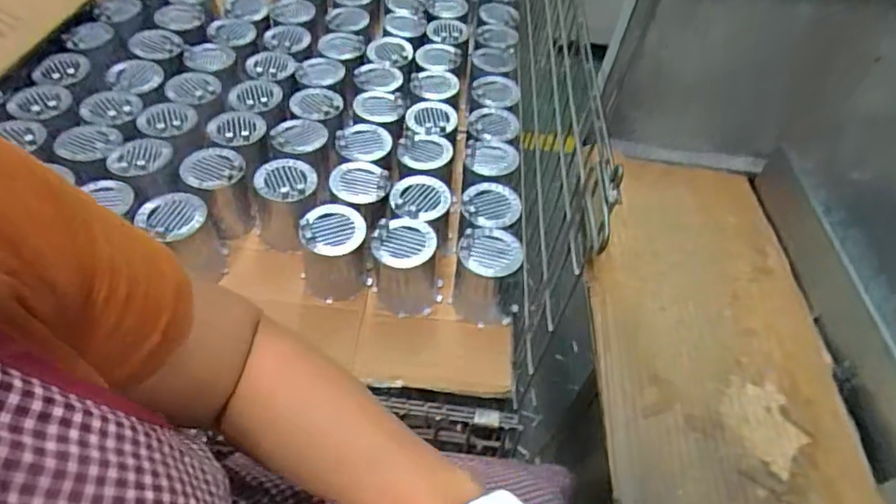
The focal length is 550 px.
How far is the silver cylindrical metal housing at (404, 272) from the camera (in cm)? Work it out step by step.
Opposite edges: (404, 217), (404, 316)
Real size ≈ 14.0 cm
Size in pixels = 316 - 217 = 99 px
Depth = focal length * real size / size in pixels = 550 * 14.0 / 99 = 77.8 cm
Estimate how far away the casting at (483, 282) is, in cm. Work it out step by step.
Opposite edges: (488, 228), (488, 324)
Real size ≈ 13.8 cm
Size in pixels = 324 - 228 = 96 px
Depth = focal length * real size / size in pixels = 550 * 13.8 / 96 = 79.1 cm
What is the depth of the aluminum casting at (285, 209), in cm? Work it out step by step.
Opposite edges: (285, 158), (285, 251)
Real size ≈ 14.4 cm
Size in pixels = 251 - 158 = 93 px
Depth = focal length * real size / size in pixels = 550 * 14.4 / 93 = 85.2 cm
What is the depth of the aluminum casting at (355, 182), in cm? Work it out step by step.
Opposite edges: (328, 182), (390, 182)
Real size ≈ 9.3 cm
Size in pixels = 390 - 328 = 62 px
Depth = focal length * real size / size in pixels = 550 * 9.3 / 62 = 82.5 cm
